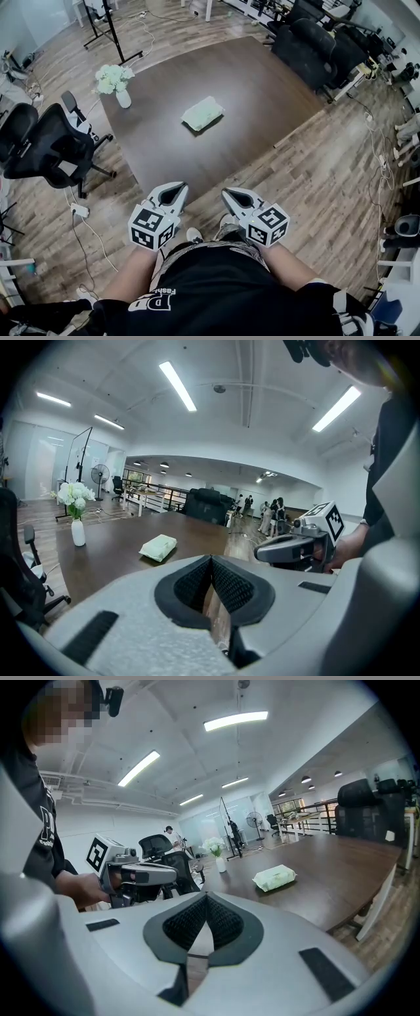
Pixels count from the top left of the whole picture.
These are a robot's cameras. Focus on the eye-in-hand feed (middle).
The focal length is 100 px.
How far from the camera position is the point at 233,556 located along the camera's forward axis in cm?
184.1

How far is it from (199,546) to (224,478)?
4638 millimetres

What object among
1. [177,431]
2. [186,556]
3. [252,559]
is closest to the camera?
[186,556]

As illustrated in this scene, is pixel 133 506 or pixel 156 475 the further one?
pixel 156 475

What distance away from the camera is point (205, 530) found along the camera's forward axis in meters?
0.892

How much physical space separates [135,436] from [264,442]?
5.508 metres

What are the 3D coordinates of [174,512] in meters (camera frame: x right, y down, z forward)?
(-0.478, 0.084, 1.260)

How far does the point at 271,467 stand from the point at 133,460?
690.5 centimetres

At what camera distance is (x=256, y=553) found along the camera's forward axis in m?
0.154

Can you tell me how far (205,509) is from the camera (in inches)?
48.02

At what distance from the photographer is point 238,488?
4.809 metres

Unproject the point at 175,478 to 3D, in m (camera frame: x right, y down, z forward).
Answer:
(-1.944, -1.552, 5.241)

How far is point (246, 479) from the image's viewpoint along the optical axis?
4.722 meters

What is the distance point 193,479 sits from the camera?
5010 mm

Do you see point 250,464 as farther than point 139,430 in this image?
No

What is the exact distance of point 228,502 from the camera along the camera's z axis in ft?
7.457

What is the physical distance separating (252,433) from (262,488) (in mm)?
2909

